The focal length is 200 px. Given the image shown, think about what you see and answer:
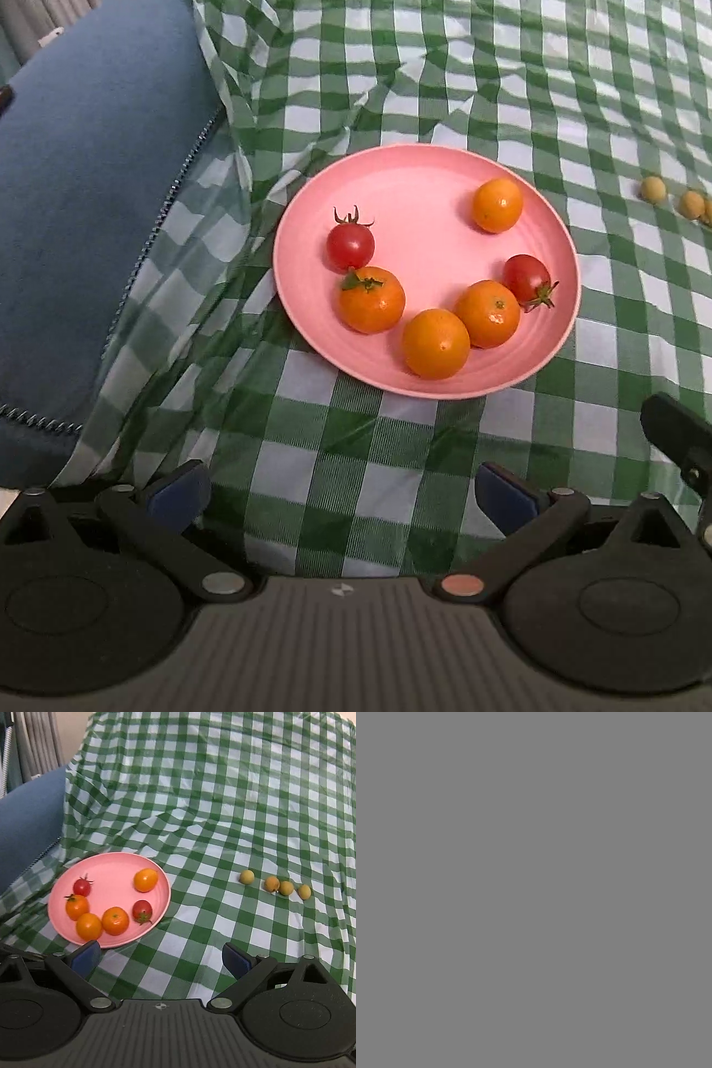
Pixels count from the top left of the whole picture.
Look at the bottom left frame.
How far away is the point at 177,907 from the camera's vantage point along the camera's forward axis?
0.322 m

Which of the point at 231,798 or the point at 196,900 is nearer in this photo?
the point at 196,900

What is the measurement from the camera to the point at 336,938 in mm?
267

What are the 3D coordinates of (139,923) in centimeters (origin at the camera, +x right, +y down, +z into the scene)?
(-5.5, 4.8, 28.8)

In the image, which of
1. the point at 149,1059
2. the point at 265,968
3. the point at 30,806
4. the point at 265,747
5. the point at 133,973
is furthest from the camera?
the point at 265,747

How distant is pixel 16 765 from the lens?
20.76 inches

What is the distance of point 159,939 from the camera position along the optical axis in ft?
0.921

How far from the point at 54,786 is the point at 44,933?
0.326 m

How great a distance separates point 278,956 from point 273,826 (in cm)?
34.4

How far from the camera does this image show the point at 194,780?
51.1 centimetres

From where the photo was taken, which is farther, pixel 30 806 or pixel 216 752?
pixel 216 752

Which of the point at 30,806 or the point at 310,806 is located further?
the point at 310,806

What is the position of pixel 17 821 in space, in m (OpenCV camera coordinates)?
(-0.297, -0.132, 0.280)

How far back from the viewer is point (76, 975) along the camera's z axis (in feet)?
0.222

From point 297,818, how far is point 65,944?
58.3cm

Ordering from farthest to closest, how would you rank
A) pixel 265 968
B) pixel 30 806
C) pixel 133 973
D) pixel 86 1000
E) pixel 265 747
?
pixel 265 747, pixel 30 806, pixel 133 973, pixel 265 968, pixel 86 1000

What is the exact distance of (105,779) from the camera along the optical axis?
1.587ft

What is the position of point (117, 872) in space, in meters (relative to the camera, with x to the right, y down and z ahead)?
(-0.110, -0.033, 0.360)

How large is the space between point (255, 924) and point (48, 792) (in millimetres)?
485

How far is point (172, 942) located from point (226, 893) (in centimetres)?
13.3

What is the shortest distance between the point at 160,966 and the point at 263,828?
0.413 metres

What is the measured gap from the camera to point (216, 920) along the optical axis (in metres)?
0.305

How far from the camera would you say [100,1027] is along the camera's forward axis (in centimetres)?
4.3
